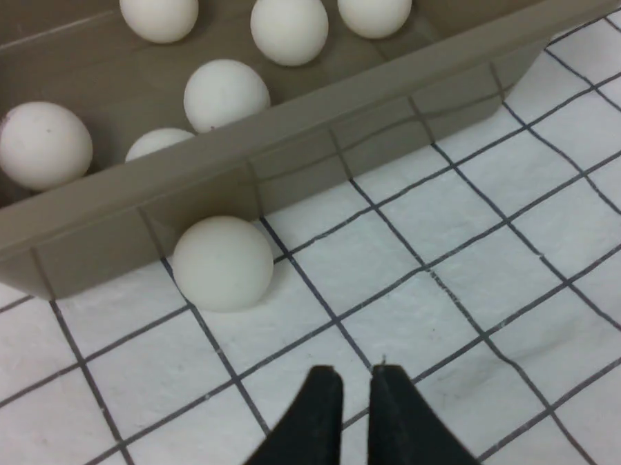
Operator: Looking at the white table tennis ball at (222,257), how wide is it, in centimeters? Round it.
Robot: 4 centimeters
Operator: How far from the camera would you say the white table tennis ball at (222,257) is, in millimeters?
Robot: 243 millimeters
